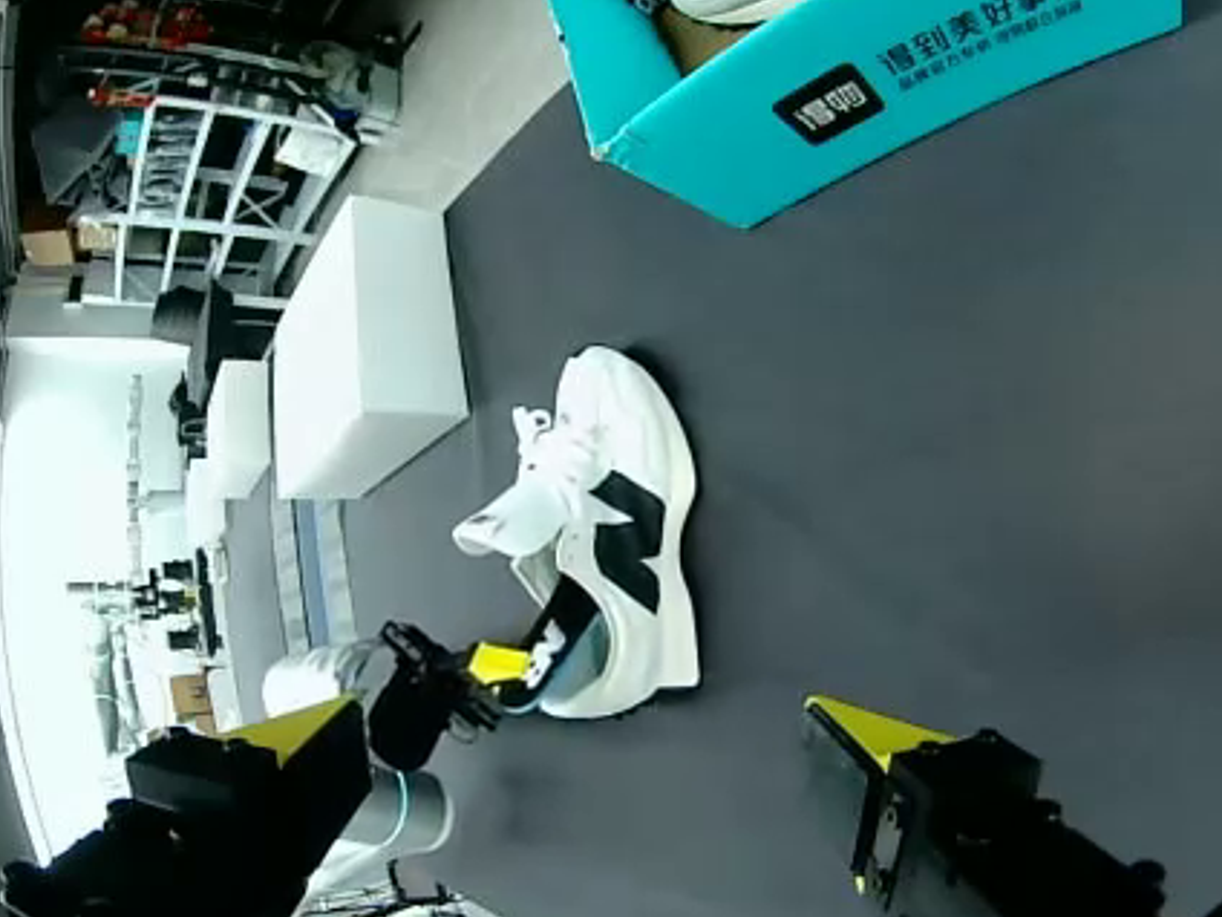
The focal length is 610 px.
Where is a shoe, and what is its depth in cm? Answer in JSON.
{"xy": [589, 520], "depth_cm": 43.0}
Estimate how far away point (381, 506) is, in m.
0.90
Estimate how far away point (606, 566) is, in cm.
42.5
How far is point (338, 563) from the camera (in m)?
1.07
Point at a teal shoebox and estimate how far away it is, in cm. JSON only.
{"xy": [704, 136], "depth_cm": 30.9}
